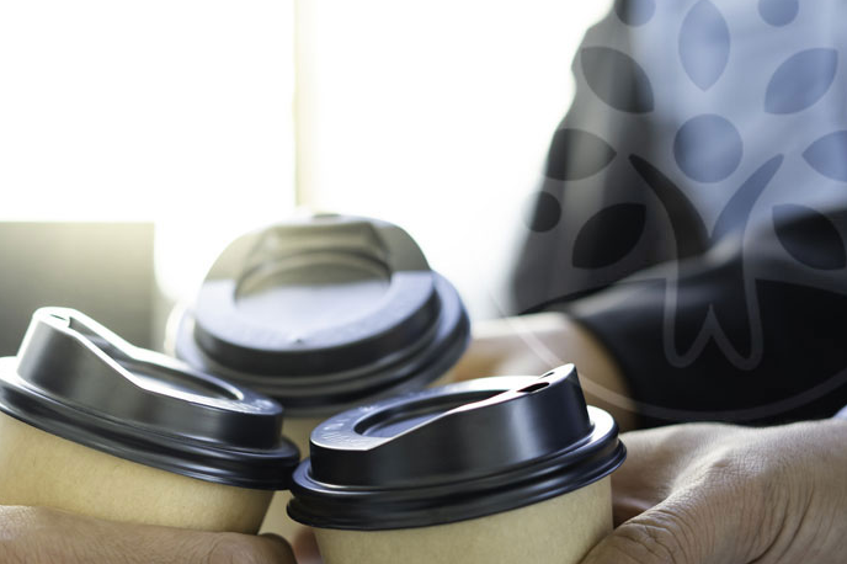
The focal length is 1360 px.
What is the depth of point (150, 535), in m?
0.391
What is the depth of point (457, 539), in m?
0.368
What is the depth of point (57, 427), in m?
0.386
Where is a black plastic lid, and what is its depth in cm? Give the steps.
Pixel: (454, 452)
Opposite edges: (294, 485), (613, 423)
Apparent size = √((613 - 294)² + (485 - 423)²) = 325 px
Actual size ≈ 8.8 cm
Distance = focal length · actual size / apparent size = 1360 · 8.8 / 325 = 36.8 cm
